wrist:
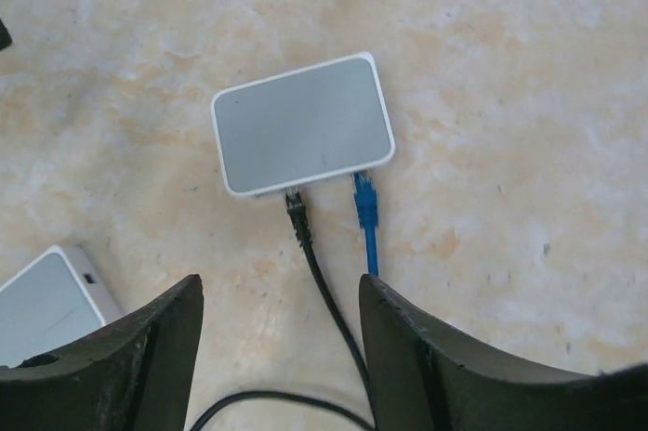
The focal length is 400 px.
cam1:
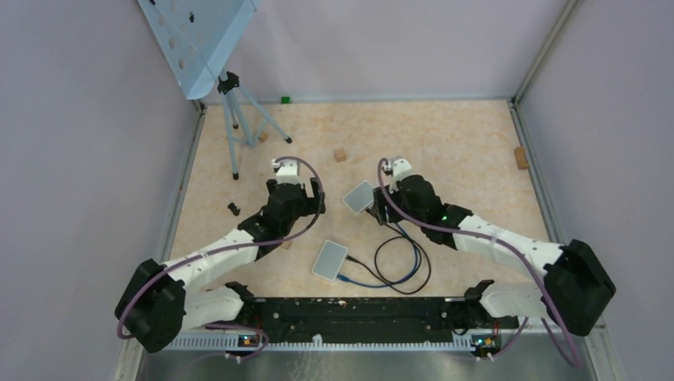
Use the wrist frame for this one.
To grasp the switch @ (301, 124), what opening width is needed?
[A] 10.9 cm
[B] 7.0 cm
B
